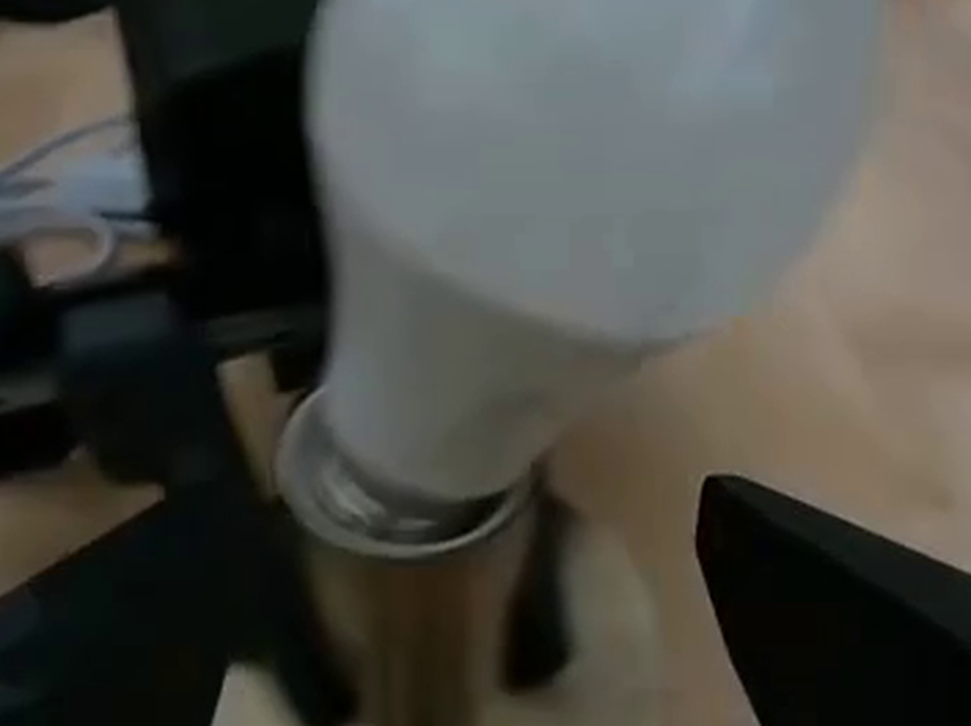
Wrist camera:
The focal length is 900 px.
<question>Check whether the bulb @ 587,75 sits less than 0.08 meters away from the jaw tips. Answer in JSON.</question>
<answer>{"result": true}</answer>
